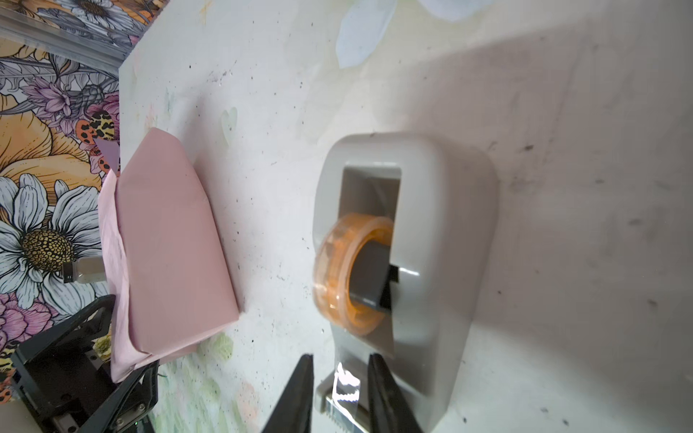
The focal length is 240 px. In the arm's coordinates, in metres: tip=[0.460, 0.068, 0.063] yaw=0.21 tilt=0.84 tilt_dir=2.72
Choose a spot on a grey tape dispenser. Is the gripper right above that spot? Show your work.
Grey tape dispenser: at (442, 262)
Going straight down, the gripper lands at: (359, 353)
Error right in the picture ~ 0.040 m
Error up in the picture ~ 0.042 m
Picture right, in the arm's axes = (cos(yaw), sin(yaw)) = (cos(0.21), sin(0.21)) = (0.978, 0.208)
Picture up, in the arm's axes = (-sin(yaw), cos(yaw)) = (-0.208, 0.978)
Move = error right * picture right + error up * picture up = 0.040 * (0.978, 0.208) + 0.042 * (-0.208, 0.978) = (0.030, 0.049) m
Target = tip + move = (0.460, 0.068) + (0.030, 0.049) = (0.490, 0.117) m
Length of the move = sqrt(0.030**2 + 0.049**2) = 0.057 m
Lined up (within 0.02 m)? 0.057 >= 0.02, so no
